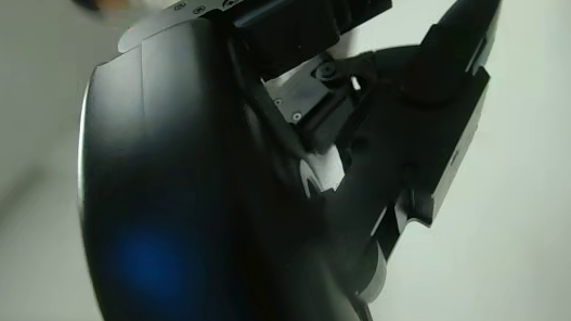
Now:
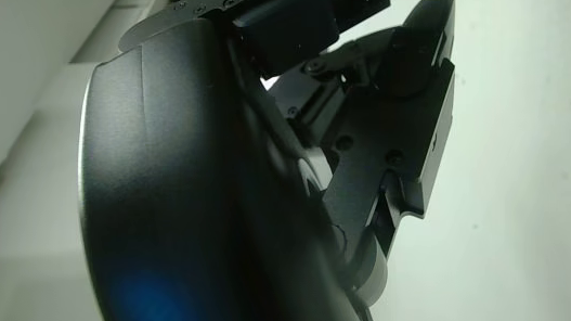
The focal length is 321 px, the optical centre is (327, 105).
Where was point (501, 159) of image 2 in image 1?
[525, 212]
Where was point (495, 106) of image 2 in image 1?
[519, 151]
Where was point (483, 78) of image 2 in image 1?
[506, 122]
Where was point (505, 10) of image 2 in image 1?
[530, 51]
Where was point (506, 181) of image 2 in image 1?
[531, 239]
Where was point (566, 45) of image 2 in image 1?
out of view
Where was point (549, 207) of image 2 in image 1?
out of view
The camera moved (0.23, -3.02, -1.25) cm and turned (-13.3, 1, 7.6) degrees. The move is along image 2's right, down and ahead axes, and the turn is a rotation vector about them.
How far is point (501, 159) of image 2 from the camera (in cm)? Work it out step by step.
Same point in image 1: (525, 212)
Lens distortion: small
With the camera's turn undone = (525, 212) rotated by (13.3, -1, -7.6) degrees = (517, 108)
Parallax in y = 108 - 159 = -51 px
Pixels from centre = 108 - 105 = 3 px
Depth = (focal length · move down - pixels from centre · move ahead) / parallax = (321 · (-3.02) - 3 · (-1.25)) / (-51) = (-969.42 - (-3.75)) / (-51) = -965.67 / (-51) = 18.9 cm
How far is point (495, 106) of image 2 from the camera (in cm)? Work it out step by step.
Same point in image 1: (519, 151)
Lens distortion: small
With the camera's turn undone = (519, 151) rotated by (13.3, -1, -7.6) degrees = (511, 51)
Parallax in y = 51 - 106 = -55 px
Pixels from centre = 51 - 105 = -54 px
Depth = (focal length · move down - pixels from centre · move ahead) / parallax = (321 · (-3.02) - (-54) · (-1.25)) / (-55) = (-969.42 - 67.5) / (-55) = -1036.92 / (-55) = 18.9 cm
